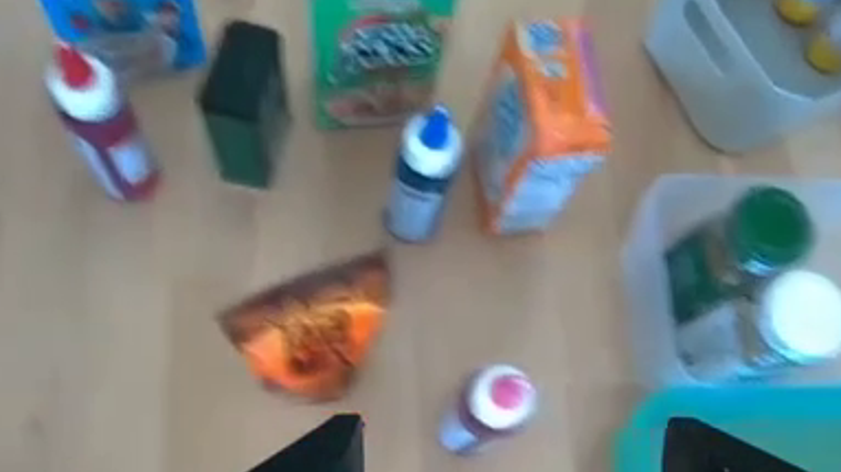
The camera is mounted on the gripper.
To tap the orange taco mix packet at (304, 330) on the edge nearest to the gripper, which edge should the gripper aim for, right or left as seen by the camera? Right
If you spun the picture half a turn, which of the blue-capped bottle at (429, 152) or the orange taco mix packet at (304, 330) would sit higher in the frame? The orange taco mix packet
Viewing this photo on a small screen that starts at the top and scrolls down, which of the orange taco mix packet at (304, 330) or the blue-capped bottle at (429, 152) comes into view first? The blue-capped bottle
